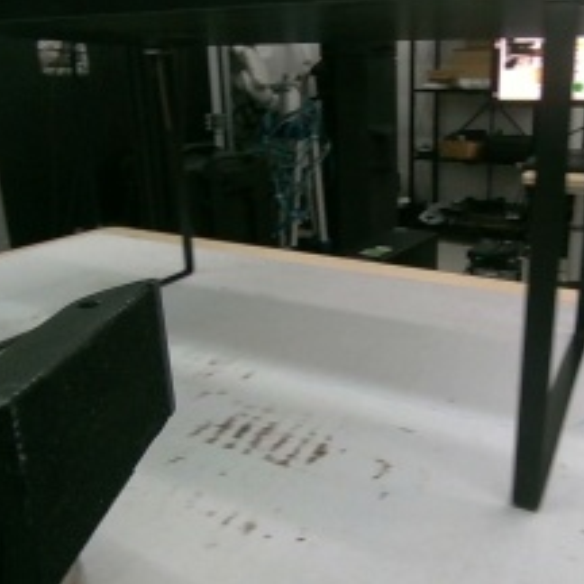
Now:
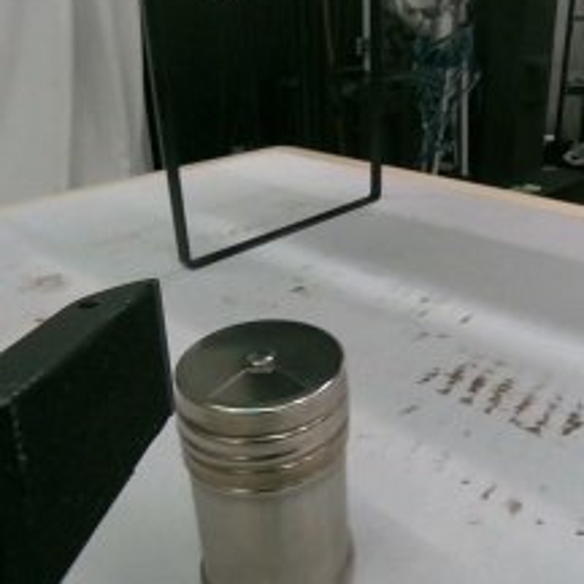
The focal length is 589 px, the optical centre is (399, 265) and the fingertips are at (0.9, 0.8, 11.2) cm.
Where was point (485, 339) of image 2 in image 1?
[260, 391]
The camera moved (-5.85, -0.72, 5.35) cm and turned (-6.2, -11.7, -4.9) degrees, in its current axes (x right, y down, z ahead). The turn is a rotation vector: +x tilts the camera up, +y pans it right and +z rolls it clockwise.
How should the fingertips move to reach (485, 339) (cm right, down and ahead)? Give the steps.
Same point in image 1: (260, 391)
Lens distortion: small
With the camera's turn undone = (260, 391) rotated by (6.2, 11.7, 4.9) degrees = (377, 316)
Shift in x = 377 - 485 = -108 px
Pixels from centre = 377 - 399 = -22 px
Depth = (focal length * move right - pixels from centre * move ahead) / shift = (589 * (-5.85) - (-22) * 5.35) / (-108) = (-3445.65 - (-117.7)) / (-108) = -3327.95 / (-108) = 30.8 cm
Right of the camera = (x - centre x) * depth / focal length = (485 - 399) * 30.8 / 589 = 4.5 cm
Down from the camera = (y - centre y) * depth / focal length = (339 - 265) * 30.8 / 589 = 3.9 cm
From the fingertips = (right, down, depth) - fingertips = (4.5, 3.9, 30.8) - (0.9, 0.8, 11.2) = (3.6, 3.1, 19.6) cm
Between the fingers? no
